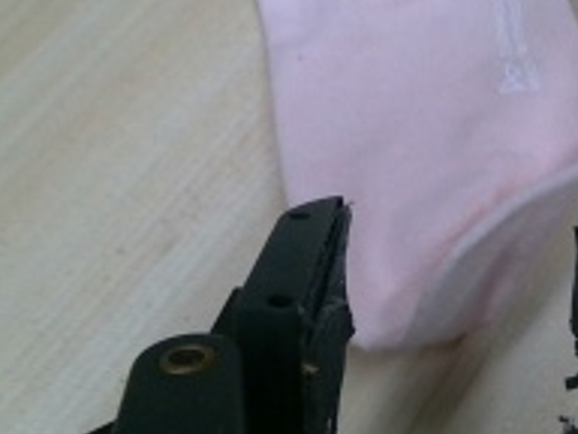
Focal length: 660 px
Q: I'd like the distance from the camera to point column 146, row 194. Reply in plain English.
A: From where the picture was taken, point column 146, row 194 is about 160 millimetres away.
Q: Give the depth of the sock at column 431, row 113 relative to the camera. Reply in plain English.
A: The camera sees the sock at column 431, row 113 at a depth of 156 millimetres.
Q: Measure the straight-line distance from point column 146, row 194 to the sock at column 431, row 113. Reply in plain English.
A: The sock at column 431, row 113 lies at a distance from point column 146, row 194 of about 70 millimetres.
